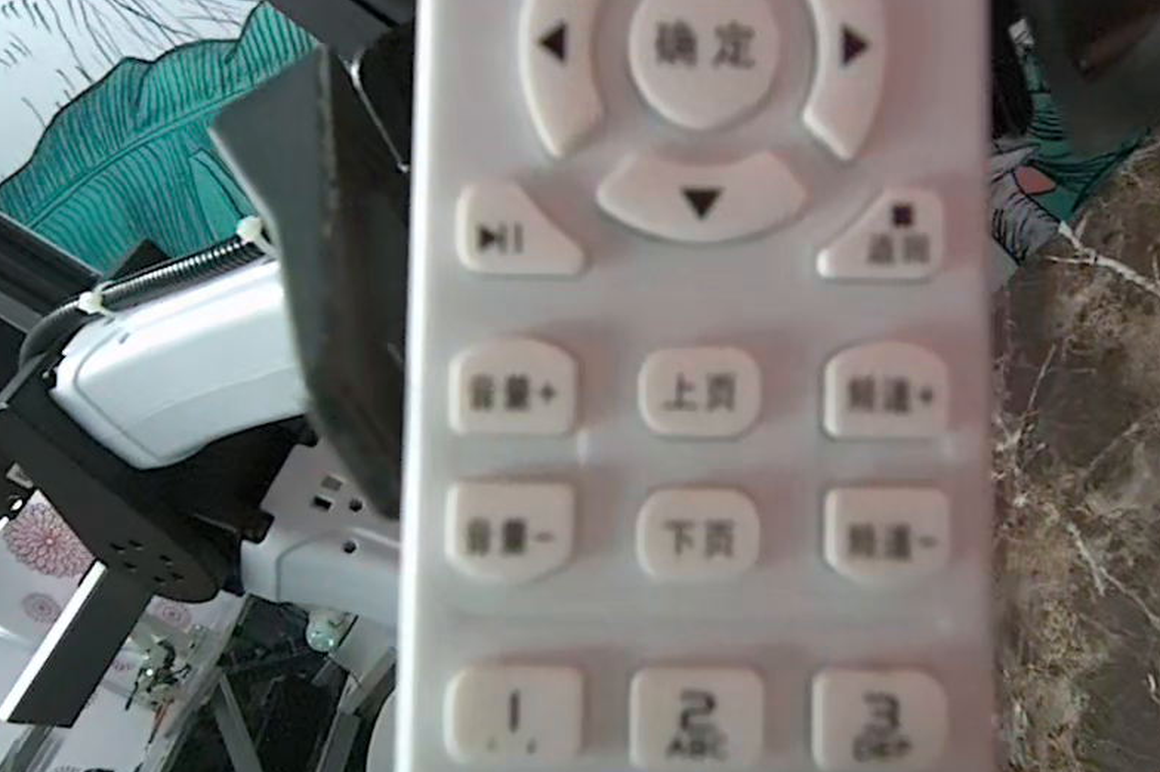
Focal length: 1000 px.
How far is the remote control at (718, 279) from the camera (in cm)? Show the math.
True size ≈ 4.6 cm
Edges: (412, 278), (987, 280)
Apparent size = √((987 − 412)² + (280 − 278)²) = 575 px
Depth = focal length × true size / apparent size = 1000 × 4.6 / 575 = 8.0 cm
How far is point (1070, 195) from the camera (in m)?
0.704
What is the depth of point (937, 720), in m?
0.077
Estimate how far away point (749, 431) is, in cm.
7.8
